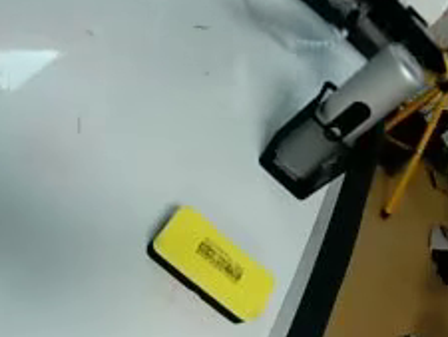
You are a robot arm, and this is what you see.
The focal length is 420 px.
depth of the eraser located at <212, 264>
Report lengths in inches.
It's roughly 13.7in from the lens.

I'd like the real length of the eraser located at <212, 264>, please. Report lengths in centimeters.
About 11.7cm, I think.

